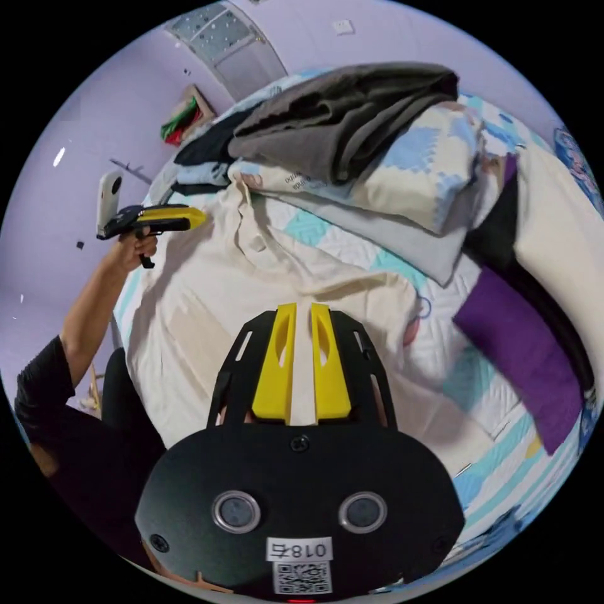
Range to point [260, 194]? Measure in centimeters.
It's about 24.3cm away.
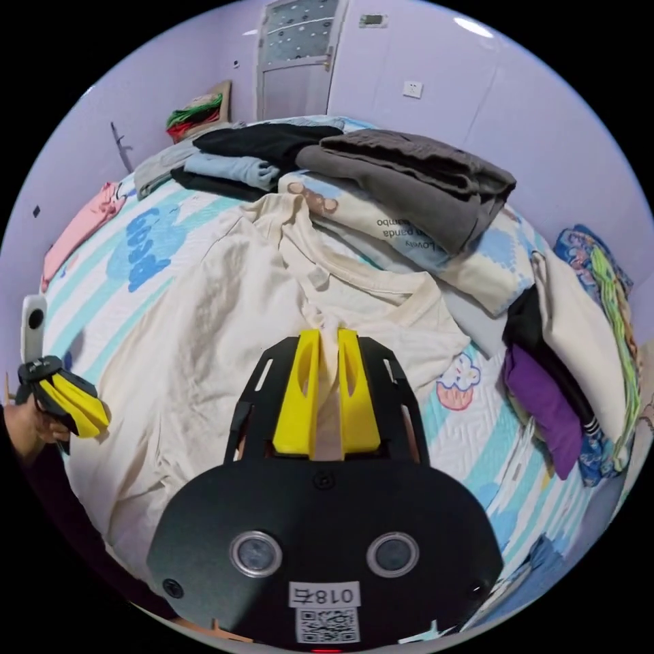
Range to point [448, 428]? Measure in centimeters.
It's about 15.0cm away.
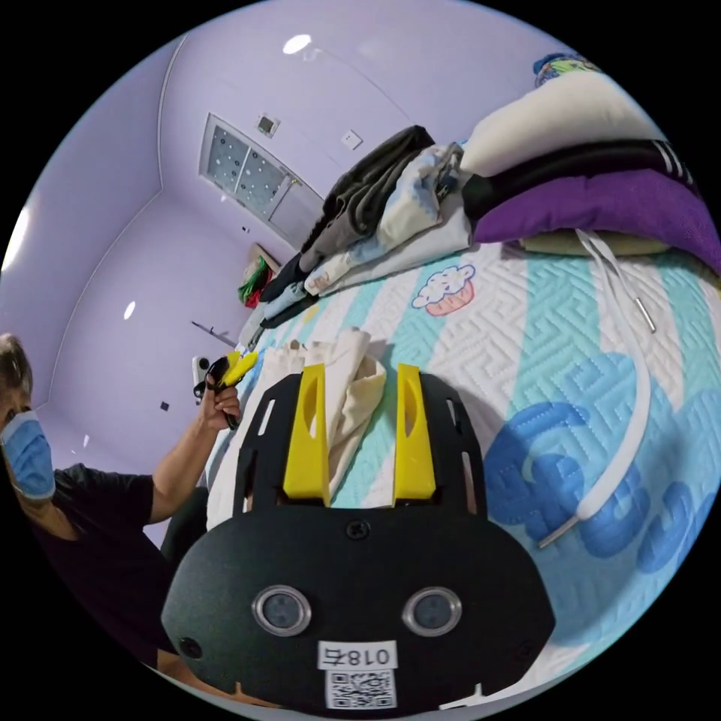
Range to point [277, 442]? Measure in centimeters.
It's about 7.2cm away.
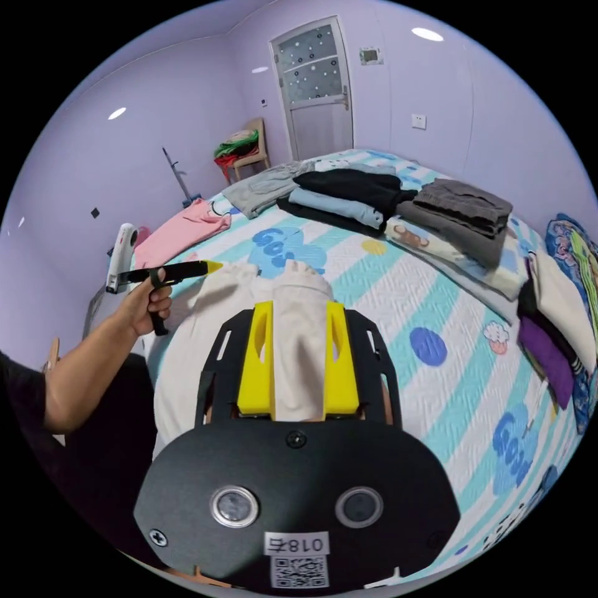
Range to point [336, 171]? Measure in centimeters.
It's about 42.9cm away.
